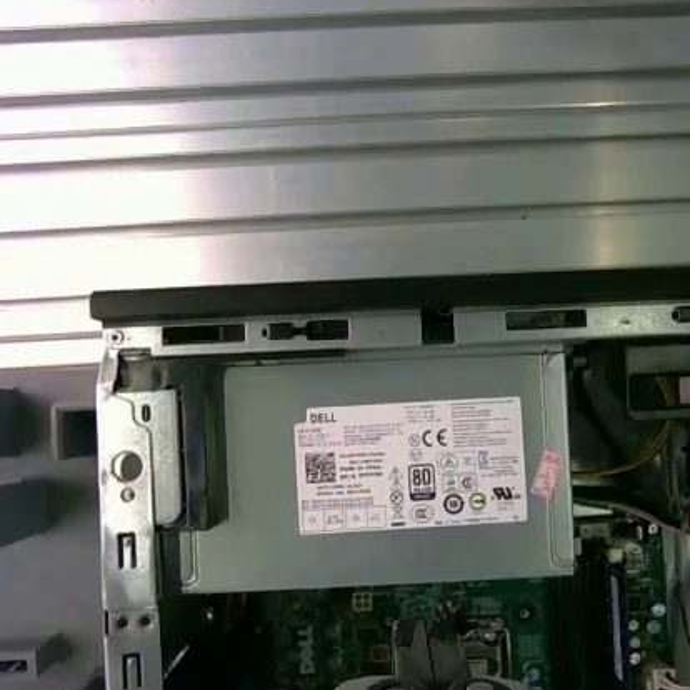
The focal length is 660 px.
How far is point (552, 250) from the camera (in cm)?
38.7
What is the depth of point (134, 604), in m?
0.207
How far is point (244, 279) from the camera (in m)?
0.381
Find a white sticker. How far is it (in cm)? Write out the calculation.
Location: (407, 464)
Endpoints: (297, 472), (523, 459)
Apparent size = sqrt((523 - 297)^2 + (472 - 459)^2) = 226 px
Physical size ≈ 7.7 cm
Depth = focal length * physical size / apparent size = 660 * 7.7 / 226 = 22.5 cm
